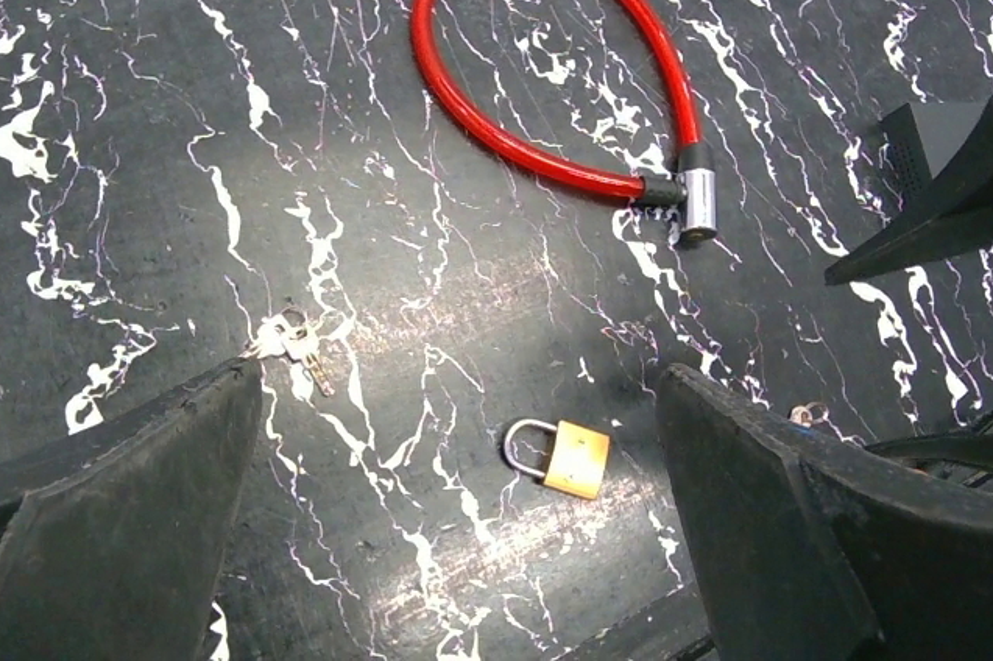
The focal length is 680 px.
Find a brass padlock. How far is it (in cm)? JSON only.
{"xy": [577, 465], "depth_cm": 36.6}
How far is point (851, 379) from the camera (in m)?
0.43
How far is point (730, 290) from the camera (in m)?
0.43
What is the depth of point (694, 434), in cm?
12.5
